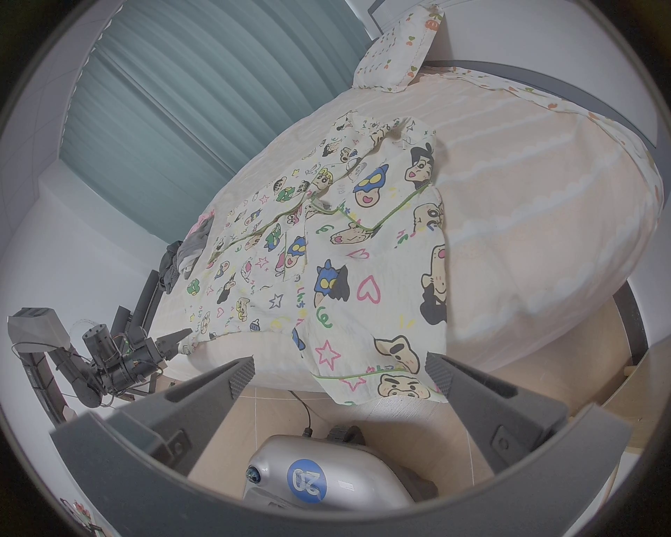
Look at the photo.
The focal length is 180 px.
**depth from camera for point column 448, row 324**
0.121 m.

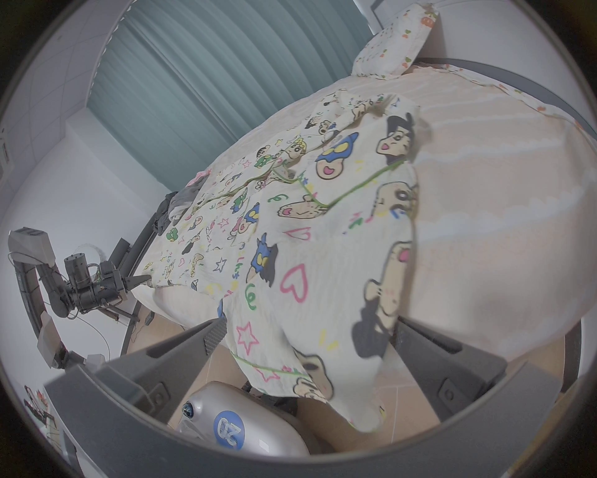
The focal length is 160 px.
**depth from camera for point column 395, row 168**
0.112 m.

